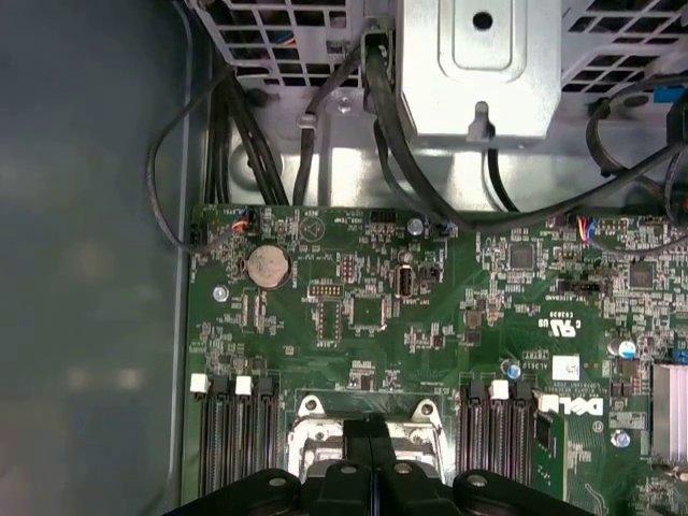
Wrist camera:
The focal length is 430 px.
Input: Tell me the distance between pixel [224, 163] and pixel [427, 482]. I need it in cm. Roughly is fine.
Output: 18 cm
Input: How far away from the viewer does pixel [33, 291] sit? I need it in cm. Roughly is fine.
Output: 11 cm
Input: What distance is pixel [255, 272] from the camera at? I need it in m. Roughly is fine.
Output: 0.20 m
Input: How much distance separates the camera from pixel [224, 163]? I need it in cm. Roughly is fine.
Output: 23 cm
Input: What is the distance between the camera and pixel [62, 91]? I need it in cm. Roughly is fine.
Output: 12 cm
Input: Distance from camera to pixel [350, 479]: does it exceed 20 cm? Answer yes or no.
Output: no
